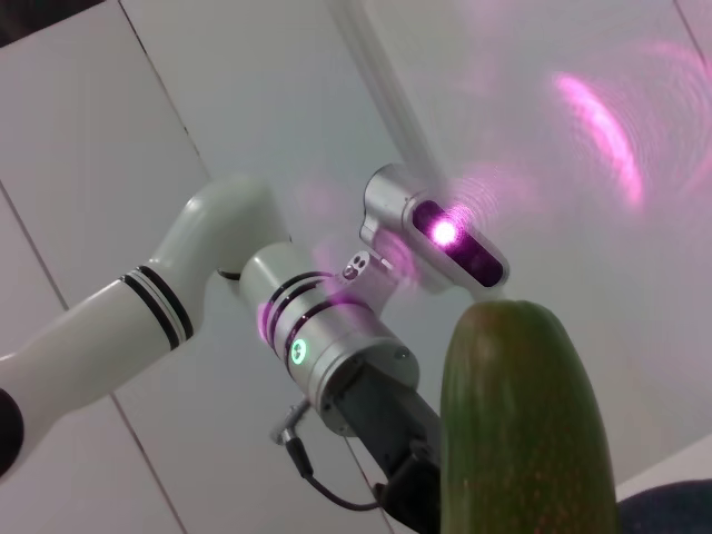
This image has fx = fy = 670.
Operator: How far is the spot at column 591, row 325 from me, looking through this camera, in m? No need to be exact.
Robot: 0.86
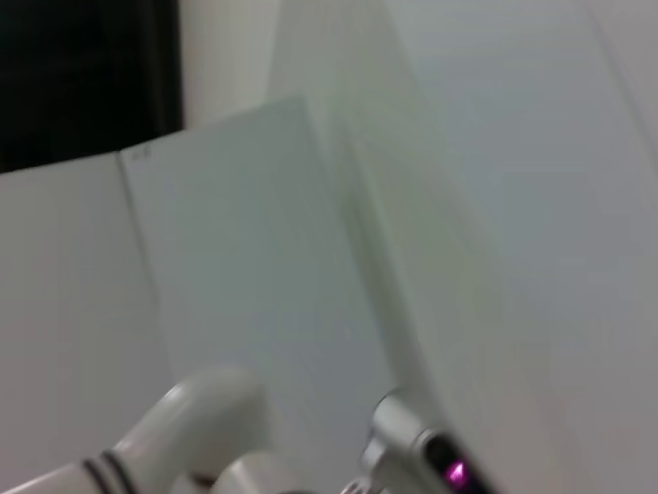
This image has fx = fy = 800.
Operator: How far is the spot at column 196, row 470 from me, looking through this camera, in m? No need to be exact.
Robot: 0.45
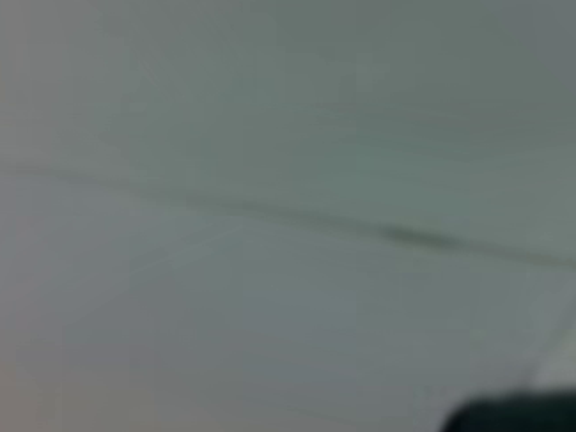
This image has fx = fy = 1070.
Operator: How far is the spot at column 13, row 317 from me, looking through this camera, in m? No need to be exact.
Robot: 0.83
